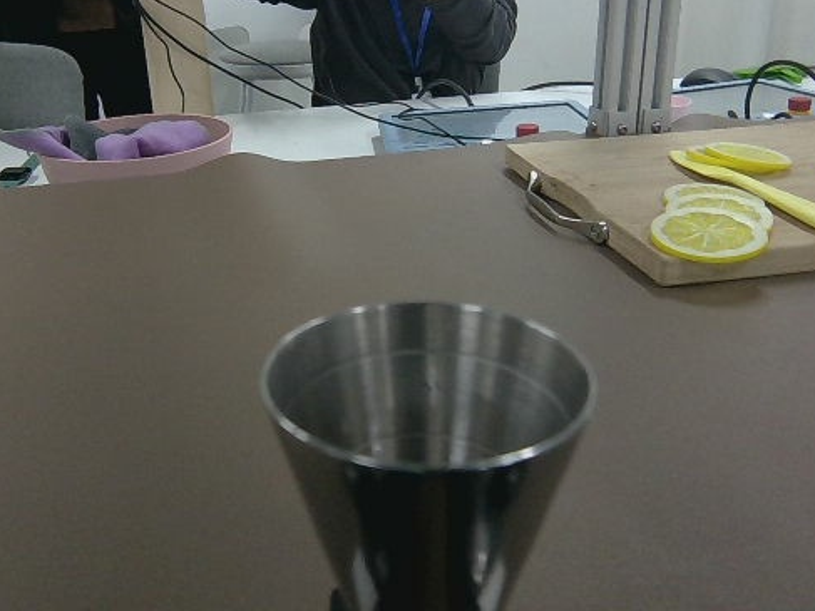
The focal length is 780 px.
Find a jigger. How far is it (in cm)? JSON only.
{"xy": [430, 419], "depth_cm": 17.2}
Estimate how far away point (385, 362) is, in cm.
17.6
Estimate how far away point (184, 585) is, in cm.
23.6
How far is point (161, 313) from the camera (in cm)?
40.7
